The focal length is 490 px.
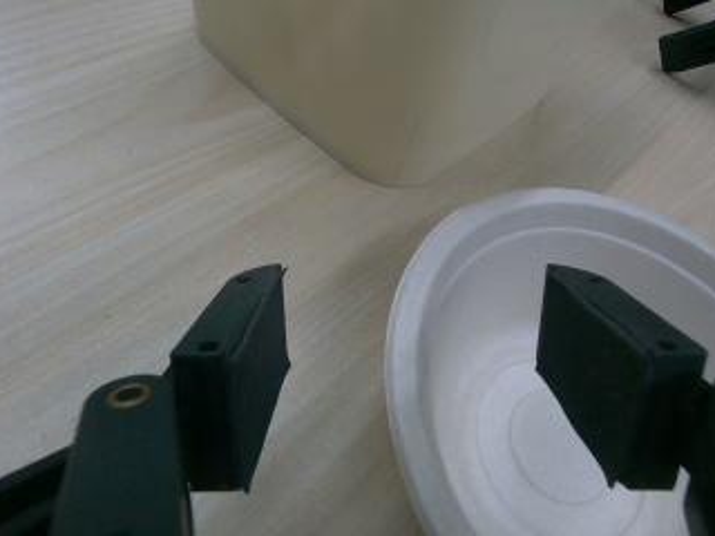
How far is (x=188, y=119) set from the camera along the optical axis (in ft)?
0.649

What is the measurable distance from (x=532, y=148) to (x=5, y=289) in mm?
217

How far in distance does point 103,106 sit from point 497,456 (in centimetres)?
19.1

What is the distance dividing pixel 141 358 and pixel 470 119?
14.1cm

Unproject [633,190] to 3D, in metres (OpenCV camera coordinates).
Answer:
(0.135, -0.038, 0.231)

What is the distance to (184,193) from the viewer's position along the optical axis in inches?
6.95

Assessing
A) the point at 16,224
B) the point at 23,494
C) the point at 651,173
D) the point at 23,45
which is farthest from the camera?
the point at 651,173

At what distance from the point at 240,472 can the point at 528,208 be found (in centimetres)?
10.9

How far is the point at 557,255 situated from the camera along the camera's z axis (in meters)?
0.157

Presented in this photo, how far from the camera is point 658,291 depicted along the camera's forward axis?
156mm

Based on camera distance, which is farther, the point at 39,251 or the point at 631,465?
the point at 39,251

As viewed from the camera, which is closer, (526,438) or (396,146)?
(526,438)

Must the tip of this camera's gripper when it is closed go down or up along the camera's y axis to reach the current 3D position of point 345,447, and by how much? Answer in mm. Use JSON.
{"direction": "down", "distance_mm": 44}

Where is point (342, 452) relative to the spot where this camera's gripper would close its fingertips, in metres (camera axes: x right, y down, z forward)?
(-0.018, 0.045, 0.024)

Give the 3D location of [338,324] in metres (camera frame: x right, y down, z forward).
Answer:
(-0.006, 0.019, 0.159)

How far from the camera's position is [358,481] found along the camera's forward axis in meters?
0.134

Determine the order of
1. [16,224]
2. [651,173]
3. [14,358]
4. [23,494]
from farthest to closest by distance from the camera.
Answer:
1. [651,173]
2. [16,224]
3. [14,358]
4. [23,494]

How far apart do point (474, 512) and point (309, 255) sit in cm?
9.6

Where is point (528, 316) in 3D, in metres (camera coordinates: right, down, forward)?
(0.062, 0.018, 0.174)

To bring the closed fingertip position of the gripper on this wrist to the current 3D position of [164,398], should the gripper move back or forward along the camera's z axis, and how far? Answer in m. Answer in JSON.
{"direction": "back", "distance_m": 0.047}

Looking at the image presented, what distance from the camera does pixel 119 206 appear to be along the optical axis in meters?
0.168

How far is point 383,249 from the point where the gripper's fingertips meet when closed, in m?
0.069

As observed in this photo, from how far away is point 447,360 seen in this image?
158 millimetres

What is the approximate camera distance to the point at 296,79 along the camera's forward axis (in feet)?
0.617

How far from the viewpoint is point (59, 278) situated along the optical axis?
0.492 feet

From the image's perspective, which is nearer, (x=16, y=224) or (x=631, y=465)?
(x=631, y=465)

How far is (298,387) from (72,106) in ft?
0.462
